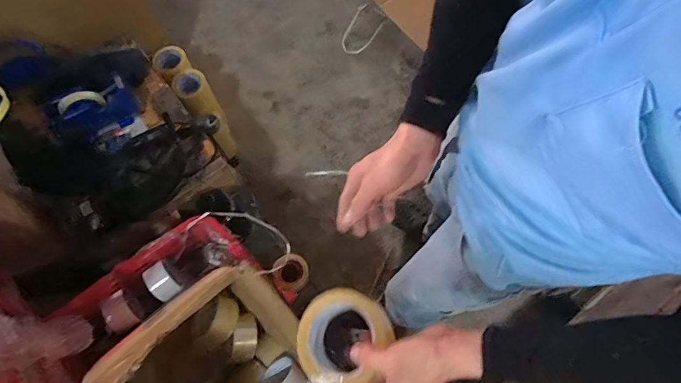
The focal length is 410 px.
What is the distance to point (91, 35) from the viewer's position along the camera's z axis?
4.391ft

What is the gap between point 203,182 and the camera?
1.03m

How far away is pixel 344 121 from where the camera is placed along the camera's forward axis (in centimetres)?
151.8

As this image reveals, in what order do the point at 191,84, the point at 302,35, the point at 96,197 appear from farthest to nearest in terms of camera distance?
the point at 302,35
the point at 191,84
the point at 96,197

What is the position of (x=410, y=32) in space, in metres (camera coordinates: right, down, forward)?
(0.266, -0.606, 1.568)

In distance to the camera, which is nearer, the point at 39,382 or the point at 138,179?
the point at 39,382

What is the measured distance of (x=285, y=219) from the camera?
4.537 ft

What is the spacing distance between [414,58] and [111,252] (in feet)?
3.95

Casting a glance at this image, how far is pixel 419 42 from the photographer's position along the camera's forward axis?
1573 millimetres

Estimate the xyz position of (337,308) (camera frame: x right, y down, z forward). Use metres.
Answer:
(-0.003, 0.141, 0.496)

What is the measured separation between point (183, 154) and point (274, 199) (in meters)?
0.42

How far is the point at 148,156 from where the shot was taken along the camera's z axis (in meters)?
1.00

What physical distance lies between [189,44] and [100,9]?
33.6cm

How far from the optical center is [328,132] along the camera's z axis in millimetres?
1510

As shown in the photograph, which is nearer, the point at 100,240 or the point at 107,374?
the point at 107,374

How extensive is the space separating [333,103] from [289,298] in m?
0.74

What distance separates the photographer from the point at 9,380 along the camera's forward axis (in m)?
0.58

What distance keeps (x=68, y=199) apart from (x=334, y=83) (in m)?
0.98

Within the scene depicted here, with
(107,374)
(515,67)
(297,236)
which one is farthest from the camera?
(297,236)

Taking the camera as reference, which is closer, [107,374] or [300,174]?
[107,374]

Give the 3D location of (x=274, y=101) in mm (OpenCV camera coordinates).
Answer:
(-248, -339, 1544)

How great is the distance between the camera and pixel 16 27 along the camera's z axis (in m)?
1.13

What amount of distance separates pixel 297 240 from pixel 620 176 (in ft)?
3.94
